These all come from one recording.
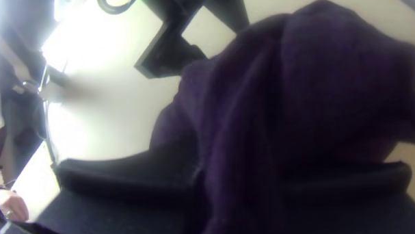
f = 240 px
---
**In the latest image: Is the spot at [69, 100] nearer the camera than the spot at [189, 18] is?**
no

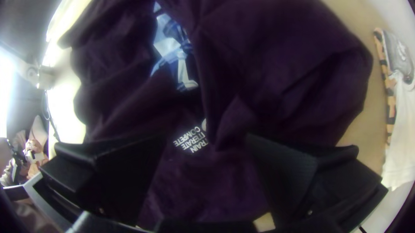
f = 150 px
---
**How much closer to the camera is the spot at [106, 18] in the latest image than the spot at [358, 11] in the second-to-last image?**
10 centimetres

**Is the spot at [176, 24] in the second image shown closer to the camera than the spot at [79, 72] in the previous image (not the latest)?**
yes

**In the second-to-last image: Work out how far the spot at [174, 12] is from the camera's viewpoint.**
20 centimetres

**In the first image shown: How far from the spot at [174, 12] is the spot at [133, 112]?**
25 centimetres

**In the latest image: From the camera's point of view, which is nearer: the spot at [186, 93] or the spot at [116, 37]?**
the spot at [186, 93]

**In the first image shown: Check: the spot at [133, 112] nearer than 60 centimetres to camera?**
yes

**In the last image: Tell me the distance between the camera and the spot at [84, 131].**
22 centimetres

